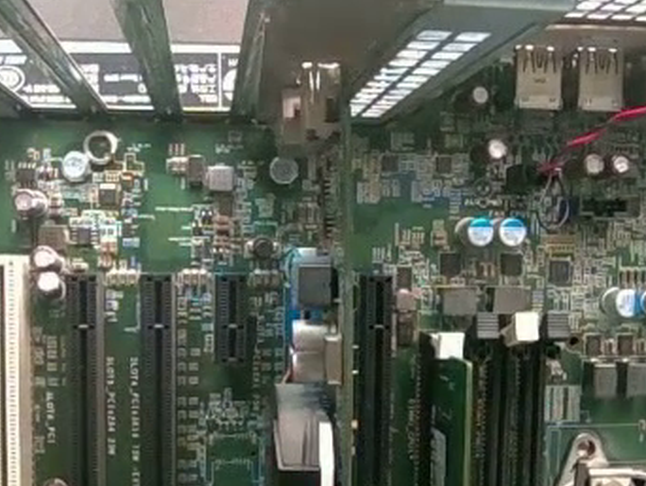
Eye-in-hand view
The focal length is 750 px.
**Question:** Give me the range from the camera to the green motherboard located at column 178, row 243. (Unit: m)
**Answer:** 0.211

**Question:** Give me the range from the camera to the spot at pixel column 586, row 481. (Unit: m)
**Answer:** 0.225

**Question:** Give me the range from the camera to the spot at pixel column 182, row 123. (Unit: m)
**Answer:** 0.211

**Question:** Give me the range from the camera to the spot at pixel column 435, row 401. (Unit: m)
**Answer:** 0.207

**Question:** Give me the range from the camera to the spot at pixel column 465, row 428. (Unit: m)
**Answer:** 0.192

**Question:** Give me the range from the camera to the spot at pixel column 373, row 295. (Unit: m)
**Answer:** 0.213

